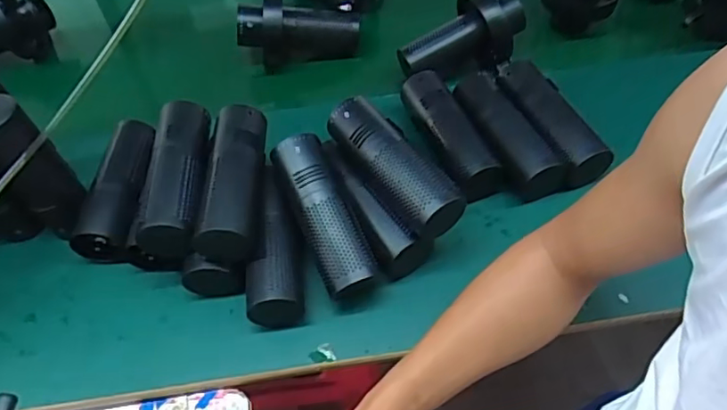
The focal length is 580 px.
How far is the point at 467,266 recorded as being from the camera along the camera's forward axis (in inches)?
23.83

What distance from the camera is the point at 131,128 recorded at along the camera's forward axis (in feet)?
2.121

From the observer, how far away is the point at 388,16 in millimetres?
903

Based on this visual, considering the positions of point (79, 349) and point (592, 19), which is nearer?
point (79, 349)

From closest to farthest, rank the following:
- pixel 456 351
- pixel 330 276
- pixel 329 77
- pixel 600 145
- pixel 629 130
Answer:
1. pixel 456 351
2. pixel 330 276
3. pixel 600 145
4. pixel 629 130
5. pixel 329 77

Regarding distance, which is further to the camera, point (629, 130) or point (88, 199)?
point (629, 130)

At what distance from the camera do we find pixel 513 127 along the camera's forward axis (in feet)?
2.091

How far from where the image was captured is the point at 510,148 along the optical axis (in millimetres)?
617

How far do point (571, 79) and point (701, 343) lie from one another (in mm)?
483

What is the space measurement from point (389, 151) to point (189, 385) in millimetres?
289

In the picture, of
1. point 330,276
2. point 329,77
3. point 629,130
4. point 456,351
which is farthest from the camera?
point 329,77

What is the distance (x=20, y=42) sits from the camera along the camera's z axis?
31.81 inches

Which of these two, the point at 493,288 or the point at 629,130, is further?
the point at 629,130

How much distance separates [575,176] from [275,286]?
0.336m

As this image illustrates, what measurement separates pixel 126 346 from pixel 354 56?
47.3 centimetres

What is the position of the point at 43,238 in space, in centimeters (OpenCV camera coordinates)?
(-35.3, 3.7, 63.9)

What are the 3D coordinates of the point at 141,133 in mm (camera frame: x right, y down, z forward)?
(-252, -81, 657)

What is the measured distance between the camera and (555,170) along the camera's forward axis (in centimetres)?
60.3

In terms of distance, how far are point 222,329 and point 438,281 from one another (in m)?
0.222

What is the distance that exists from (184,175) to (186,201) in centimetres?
3.0

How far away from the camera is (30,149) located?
544 millimetres

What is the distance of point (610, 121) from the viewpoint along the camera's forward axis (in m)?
0.719

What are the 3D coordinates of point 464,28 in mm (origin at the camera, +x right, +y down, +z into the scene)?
(127, -222, 727)
